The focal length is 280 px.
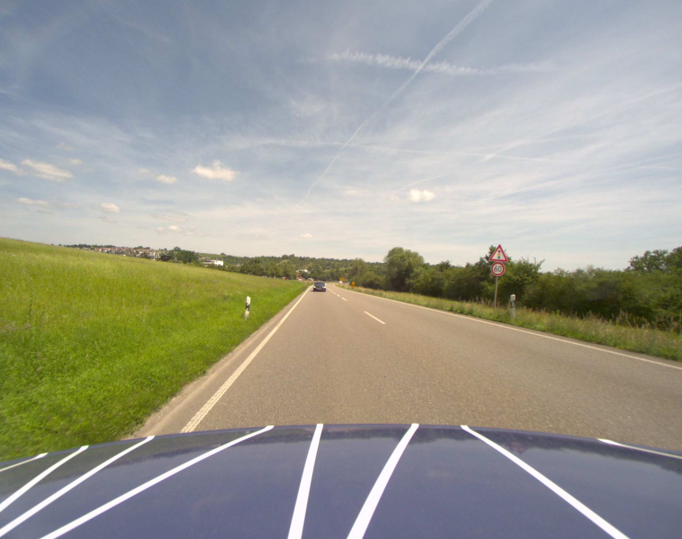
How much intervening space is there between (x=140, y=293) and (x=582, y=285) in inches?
1682

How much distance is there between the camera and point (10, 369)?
12.4ft

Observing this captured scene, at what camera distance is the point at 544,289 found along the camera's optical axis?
3996 cm

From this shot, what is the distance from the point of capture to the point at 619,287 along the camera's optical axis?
103 ft

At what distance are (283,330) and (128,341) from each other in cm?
431

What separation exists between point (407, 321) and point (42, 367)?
33.7 ft

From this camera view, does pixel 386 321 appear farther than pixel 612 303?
No

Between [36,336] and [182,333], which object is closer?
[36,336]

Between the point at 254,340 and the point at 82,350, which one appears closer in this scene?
the point at 82,350

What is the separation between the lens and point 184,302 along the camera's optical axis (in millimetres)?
11936

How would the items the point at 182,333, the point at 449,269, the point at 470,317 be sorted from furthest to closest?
the point at 449,269
the point at 470,317
the point at 182,333

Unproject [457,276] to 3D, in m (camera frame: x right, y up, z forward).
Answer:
(24.20, -1.55, 61.49)

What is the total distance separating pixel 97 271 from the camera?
1388cm

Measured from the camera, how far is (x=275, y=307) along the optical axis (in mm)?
14335

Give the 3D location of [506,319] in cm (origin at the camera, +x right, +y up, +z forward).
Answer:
(583, -179, 1046)

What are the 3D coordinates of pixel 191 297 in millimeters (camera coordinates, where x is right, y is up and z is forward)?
(-7266, -1374, 13052)

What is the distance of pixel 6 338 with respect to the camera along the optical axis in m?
4.48

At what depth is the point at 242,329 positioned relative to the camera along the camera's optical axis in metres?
8.21

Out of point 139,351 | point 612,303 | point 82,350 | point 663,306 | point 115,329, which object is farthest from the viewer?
point 612,303

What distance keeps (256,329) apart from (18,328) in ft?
17.3

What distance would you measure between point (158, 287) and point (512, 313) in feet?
52.7

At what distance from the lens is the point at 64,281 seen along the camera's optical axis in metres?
9.69

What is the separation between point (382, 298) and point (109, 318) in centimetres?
2153
